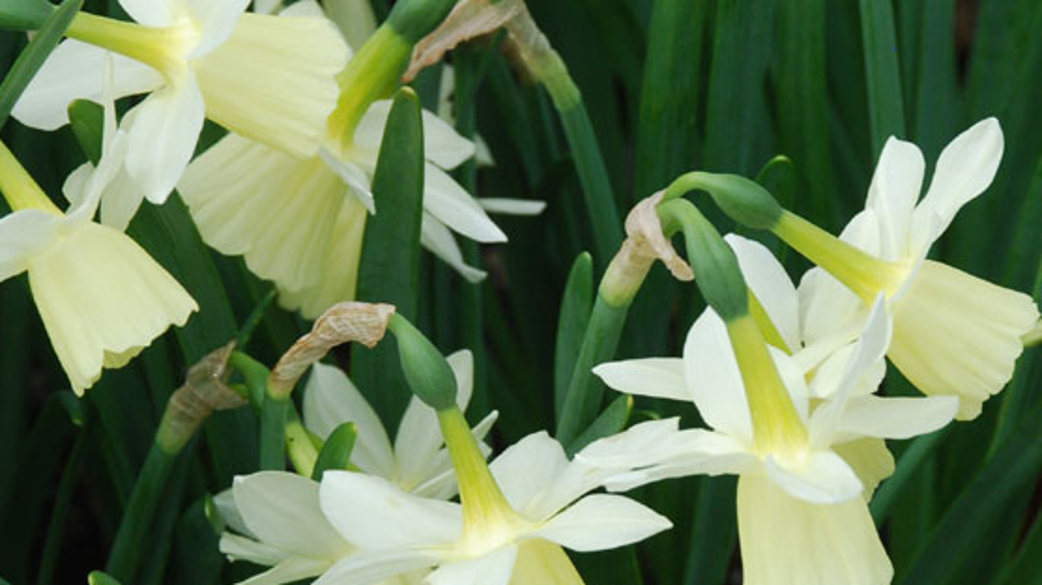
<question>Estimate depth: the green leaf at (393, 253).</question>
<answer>38.7 cm</answer>
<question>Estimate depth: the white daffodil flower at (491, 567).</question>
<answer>32.9 cm</answer>
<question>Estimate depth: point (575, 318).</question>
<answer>39.8 cm</answer>
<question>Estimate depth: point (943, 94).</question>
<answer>48.1 cm</answer>
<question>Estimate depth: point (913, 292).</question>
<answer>34.4 cm</answer>
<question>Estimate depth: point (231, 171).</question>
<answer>37.9 cm</answer>
